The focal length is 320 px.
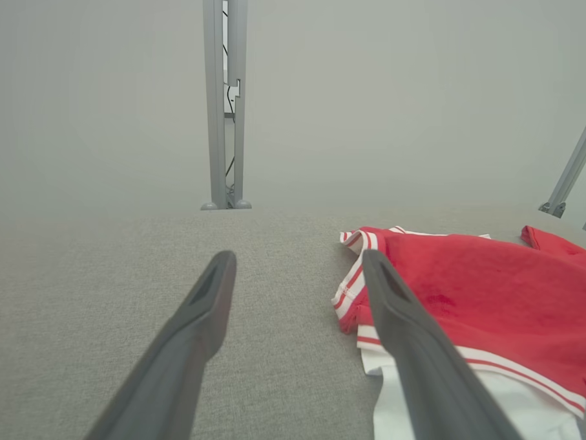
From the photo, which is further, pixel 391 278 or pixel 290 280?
pixel 290 280

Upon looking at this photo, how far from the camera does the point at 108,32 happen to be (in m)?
0.546

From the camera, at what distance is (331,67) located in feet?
2.151

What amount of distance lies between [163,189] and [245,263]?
465 millimetres

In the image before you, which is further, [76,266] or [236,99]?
[236,99]

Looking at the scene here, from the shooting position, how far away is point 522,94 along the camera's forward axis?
0.764 meters

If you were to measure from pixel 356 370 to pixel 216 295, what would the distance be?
6.42 inches

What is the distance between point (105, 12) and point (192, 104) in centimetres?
19.0

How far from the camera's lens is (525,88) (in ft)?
2.485

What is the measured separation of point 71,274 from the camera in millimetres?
277

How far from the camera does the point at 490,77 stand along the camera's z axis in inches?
28.66

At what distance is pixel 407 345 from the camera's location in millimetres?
71

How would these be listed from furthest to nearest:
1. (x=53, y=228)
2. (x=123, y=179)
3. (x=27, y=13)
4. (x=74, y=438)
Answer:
(x=123, y=179), (x=27, y=13), (x=53, y=228), (x=74, y=438)

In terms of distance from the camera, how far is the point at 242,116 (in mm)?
669

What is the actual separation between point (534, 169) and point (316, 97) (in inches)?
27.22

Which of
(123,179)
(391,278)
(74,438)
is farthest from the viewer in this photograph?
(123,179)

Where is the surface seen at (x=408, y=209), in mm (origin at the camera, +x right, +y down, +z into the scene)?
(180, -17, 491)

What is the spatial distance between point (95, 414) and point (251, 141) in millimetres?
596

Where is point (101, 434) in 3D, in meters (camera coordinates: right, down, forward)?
(-0.032, 0.036, 0.051)

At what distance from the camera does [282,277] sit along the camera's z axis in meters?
0.291

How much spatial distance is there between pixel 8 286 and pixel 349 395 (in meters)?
0.284

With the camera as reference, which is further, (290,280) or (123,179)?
(123,179)

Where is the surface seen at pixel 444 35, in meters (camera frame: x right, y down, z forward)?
(0.320, -0.391, 0.666)
